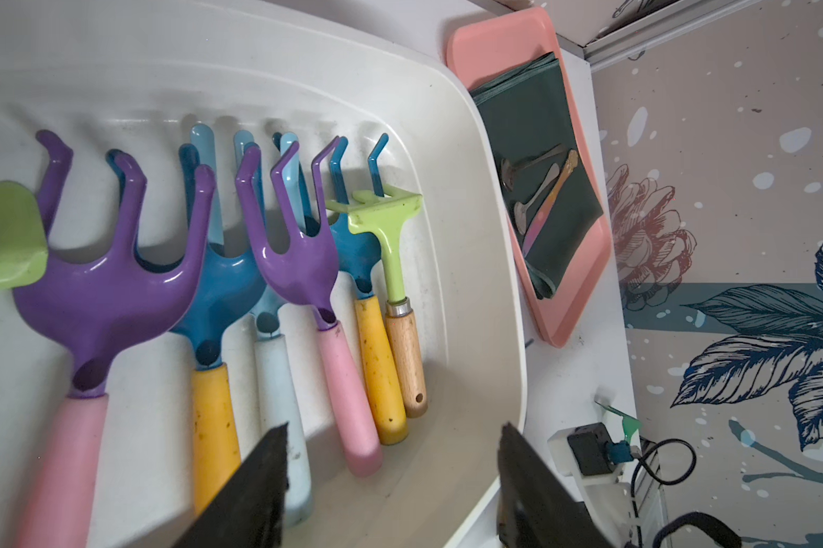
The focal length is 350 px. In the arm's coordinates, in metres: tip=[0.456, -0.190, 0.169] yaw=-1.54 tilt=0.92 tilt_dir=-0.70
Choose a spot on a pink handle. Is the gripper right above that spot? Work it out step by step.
Pink handle: pixel (52, 539)
Spot straight below the gripper: (225, 367)
Error right in the image ≈ -0.067 m
Error up in the image ≈ -0.052 m
Image right, in the arm's axes = (cos(yaw), sin(yaw)) = (cos(-1.54), sin(-1.54)) = (0.031, -1.000)
Image up, in the arm's axes = (-sin(yaw), cos(yaw)) = (1.000, 0.031)
Move = error right × image right + error up × image up = -0.067 × (0.031, -1.000) + (-0.052) × (1.000, 0.031) = (-0.054, 0.065) m
Target = tip + move = (0.456, -0.190) + (-0.054, 0.065) = (0.402, -0.125) m
Length of the move = √((-0.054)² + 0.065²) = 0.085 m
Lined up (within 0.02 m)? 0.085 ≥ 0.02, so no
